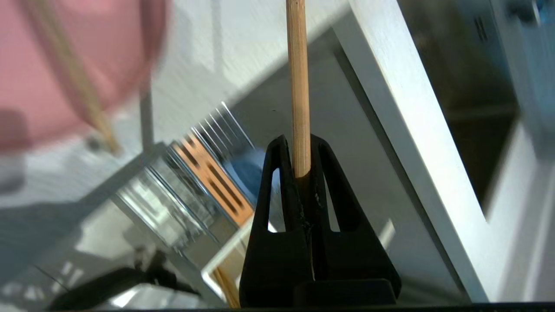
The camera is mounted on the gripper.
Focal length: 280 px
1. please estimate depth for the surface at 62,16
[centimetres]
approx. 18.0 centimetres
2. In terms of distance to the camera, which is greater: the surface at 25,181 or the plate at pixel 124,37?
the plate at pixel 124,37
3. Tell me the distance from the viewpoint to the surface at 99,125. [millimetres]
approx. 188 millimetres
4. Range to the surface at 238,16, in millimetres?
approx. 254 millimetres
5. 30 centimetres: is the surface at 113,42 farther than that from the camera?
no
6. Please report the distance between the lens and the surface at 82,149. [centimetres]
approx. 18.3 centimetres
